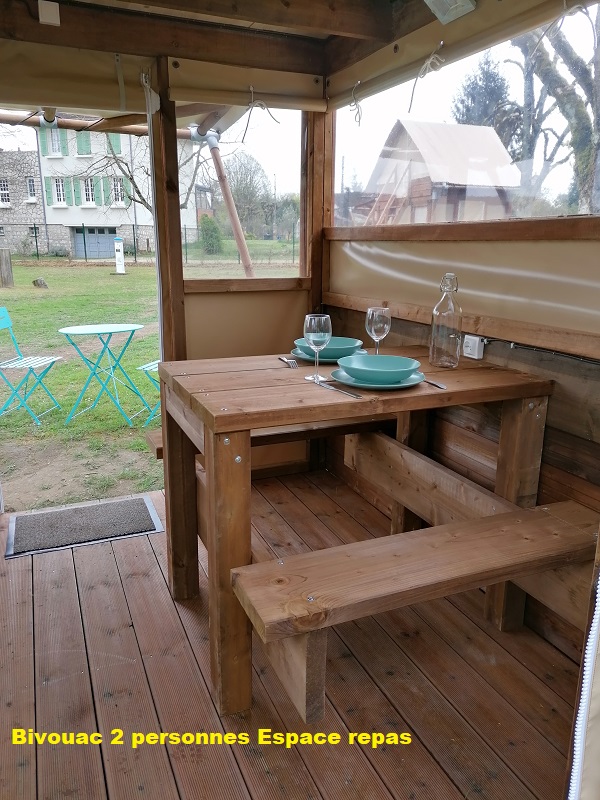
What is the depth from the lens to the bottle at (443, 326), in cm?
192.8
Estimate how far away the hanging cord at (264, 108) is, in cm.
269.6
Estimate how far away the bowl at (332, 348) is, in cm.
208.9
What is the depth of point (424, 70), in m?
2.110
